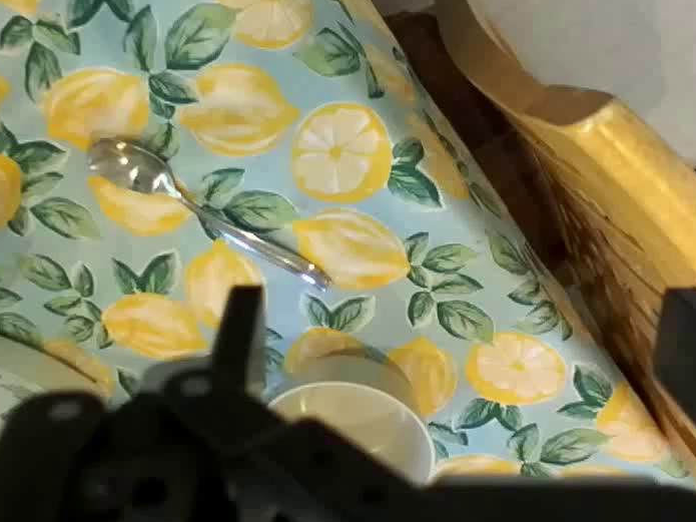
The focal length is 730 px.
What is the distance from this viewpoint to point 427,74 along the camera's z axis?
0.805 m

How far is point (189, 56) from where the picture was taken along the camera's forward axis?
20.13 inches

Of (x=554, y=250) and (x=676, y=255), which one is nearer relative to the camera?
(x=676, y=255)

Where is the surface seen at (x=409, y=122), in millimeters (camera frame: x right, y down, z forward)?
(45, -102, 537)

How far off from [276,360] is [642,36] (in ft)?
2.954

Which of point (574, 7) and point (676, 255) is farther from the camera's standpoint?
point (574, 7)

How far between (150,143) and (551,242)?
20.47 inches

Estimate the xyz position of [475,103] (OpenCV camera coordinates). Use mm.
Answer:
(141, -175, 812)

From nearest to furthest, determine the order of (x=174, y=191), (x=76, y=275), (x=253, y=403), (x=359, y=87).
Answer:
(x=253, y=403)
(x=359, y=87)
(x=174, y=191)
(x=76, y=275)

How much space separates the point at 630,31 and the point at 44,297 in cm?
100.2

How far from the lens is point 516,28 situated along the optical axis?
3.988ft

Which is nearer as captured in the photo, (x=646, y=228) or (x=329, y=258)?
(x=646, y=228)

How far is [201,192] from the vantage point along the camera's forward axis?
563 millimetres

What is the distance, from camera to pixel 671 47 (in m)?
1.202

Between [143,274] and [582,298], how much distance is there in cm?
49.8

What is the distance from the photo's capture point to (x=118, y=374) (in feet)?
2.192

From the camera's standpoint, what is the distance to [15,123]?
556 mm

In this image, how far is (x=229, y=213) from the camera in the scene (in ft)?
1.867

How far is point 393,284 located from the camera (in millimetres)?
584

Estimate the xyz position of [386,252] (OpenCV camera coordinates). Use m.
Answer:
(0.029, -0.007, 0.570)

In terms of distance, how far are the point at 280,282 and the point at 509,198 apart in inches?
14.57

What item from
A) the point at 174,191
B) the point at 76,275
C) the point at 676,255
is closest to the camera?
the point at 676,255

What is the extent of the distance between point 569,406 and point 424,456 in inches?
5.22
